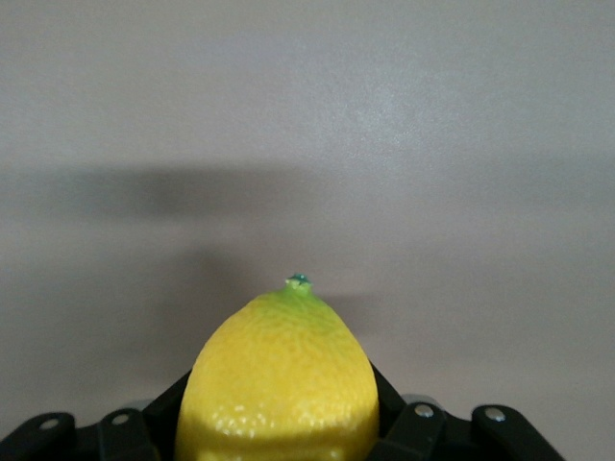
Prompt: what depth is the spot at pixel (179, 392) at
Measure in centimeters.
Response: 12.2 cm

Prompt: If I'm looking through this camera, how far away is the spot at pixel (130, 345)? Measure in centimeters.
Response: 23.5 cm

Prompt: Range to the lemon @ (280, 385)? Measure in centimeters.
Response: 9.6 cm

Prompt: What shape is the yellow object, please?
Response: Rounded oval, narrowing towards the top

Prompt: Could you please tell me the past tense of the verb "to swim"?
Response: Swam

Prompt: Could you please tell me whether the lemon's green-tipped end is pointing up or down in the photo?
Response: Pointing up

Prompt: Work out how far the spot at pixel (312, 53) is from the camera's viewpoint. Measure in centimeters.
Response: 20.6 cm

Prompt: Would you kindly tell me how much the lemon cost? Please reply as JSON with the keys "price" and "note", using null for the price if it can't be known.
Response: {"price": null, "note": "I can't tell the lemon's price from the photo."}

